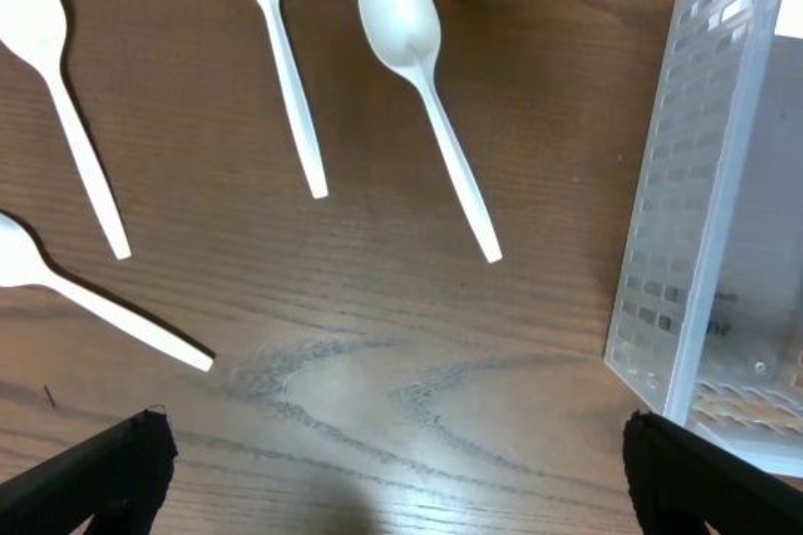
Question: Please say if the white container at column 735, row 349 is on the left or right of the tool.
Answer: Right.

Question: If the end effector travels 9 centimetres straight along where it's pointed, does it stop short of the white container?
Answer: Yes.

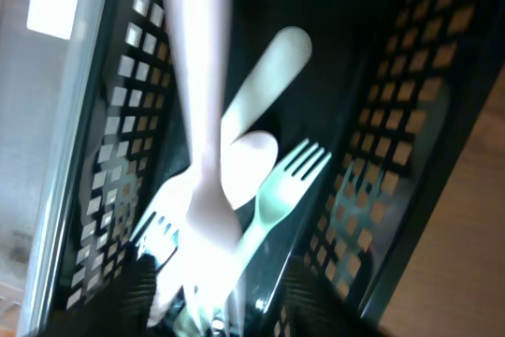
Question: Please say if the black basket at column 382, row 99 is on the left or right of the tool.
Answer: Right.

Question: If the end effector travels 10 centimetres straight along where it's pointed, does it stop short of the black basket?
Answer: No.

